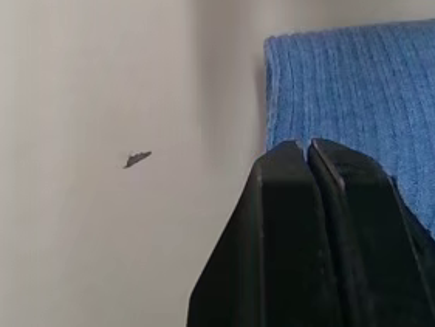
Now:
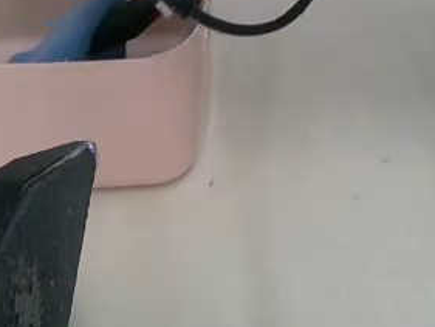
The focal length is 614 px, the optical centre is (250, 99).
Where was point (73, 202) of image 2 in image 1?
on the gripper
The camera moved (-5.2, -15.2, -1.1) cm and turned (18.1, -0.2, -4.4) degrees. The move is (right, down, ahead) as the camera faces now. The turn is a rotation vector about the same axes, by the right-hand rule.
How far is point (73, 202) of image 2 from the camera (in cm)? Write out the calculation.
Match in image 1: it moves with the camera, so can't triangulate
Depth by eye ≈ 8.9 cm
